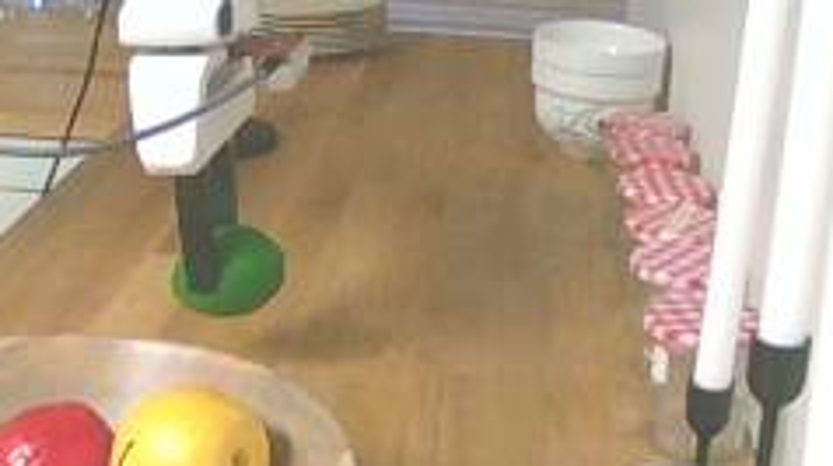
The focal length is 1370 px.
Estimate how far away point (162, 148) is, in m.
0.85
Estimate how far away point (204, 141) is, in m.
0.88
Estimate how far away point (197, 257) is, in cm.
94.0
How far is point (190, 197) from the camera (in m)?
0.92
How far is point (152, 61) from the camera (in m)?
0.85
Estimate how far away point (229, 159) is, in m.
0.98
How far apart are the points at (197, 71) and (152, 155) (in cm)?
6.0
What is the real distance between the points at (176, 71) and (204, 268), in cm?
15.9
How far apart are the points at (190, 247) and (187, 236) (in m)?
0.008
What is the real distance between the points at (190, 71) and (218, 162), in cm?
14.6
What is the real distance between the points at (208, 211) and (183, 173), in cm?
3.2
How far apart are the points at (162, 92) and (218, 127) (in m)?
0.08
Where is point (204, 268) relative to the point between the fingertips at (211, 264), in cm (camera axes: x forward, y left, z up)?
-3.5, 0.0, -0.1
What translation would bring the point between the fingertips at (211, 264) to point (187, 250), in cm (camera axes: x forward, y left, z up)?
-4.0, 1.1, 1.2
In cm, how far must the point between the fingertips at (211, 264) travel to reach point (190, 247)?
4.4
